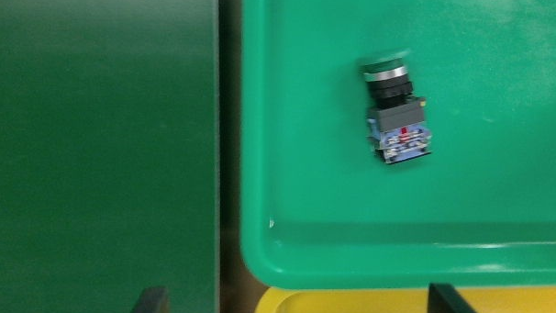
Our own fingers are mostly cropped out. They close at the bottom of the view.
1. What is the current distance between the fingertips and the blue terminal block located at [400, 136]? Round it.
17cm.
